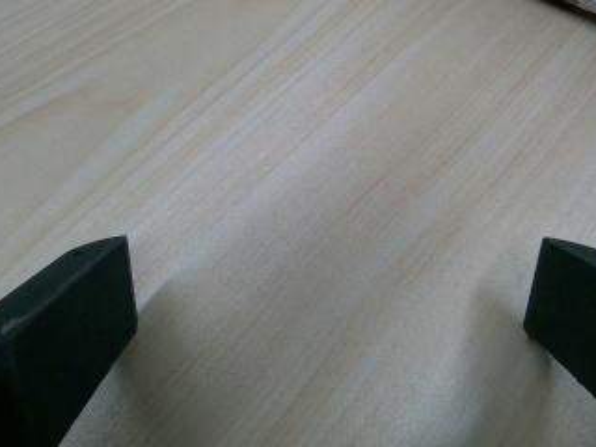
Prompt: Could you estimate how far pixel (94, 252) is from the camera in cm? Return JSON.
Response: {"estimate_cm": 7.5}

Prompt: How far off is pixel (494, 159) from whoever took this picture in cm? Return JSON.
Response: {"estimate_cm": 12.2}

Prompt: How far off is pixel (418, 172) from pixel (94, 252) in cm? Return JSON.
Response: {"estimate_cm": 8.8}

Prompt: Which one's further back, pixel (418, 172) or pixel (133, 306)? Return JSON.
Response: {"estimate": "pixel (418, 172)"}

